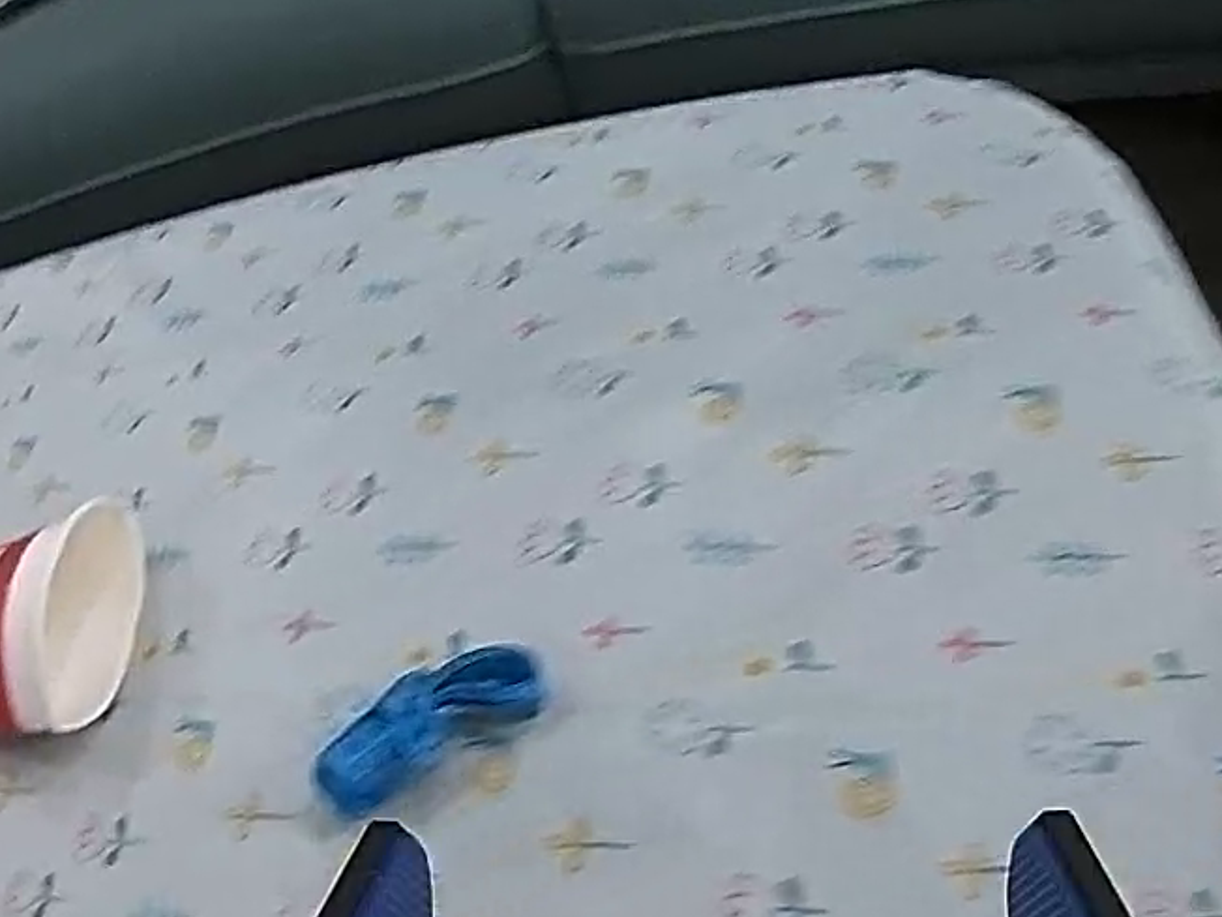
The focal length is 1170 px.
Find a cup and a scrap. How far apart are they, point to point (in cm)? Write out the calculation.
Cup: at (25, 629), depth ≈ 30.5 cm
Scrap: at (428, 722), depth ≈ 29.9 cm
Gap in the image plane ≈ 13.4 cm
Depth gap = 30.5 − 29.9 = 0.6 cm
Distance = √(gap in the image plane² + depth gap²) = √(13.4² + 0.6²) = 13.4 cm
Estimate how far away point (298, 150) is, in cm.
84.9
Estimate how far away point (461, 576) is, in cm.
34.5
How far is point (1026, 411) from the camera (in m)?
0.349
